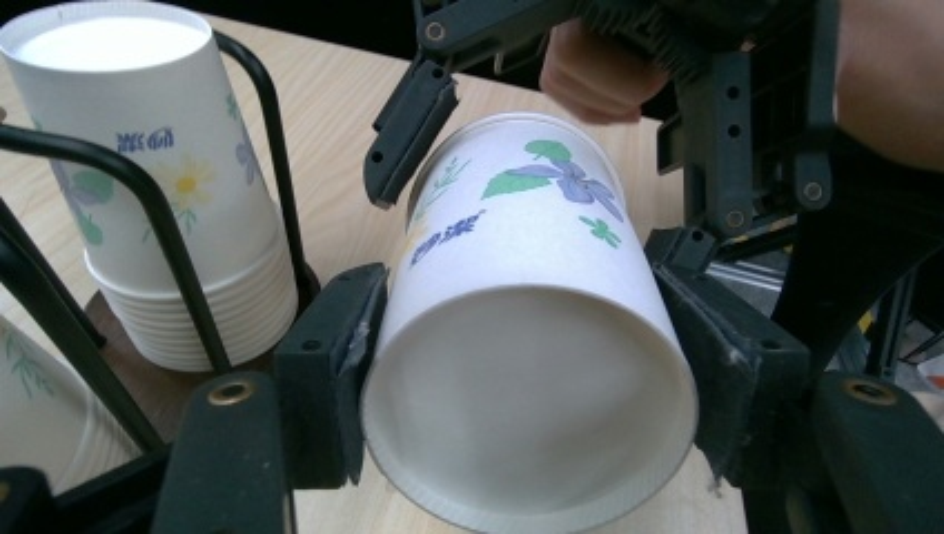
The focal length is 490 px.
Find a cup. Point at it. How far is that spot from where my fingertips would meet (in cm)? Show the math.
Where the fingertips would meet: at (513, 299), depth ≈ 11.4 cm
Cup: at (528, 410), depth ≈ 7.1 cm
Forward = object depth − fingertip depth = 7.1 − 11.4 = -4.3 cm
Right of the fingertips ≈ -0.1 cm
Down from the fingertips ≈ 1.4 cm
Straight-line distance = √(forward² + right² + down²) = √((-4.3)² + (-0.1)² + 1.4²) = 4.5 cm
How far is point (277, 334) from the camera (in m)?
0.22
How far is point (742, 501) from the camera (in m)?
0.21
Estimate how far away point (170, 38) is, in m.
0.14
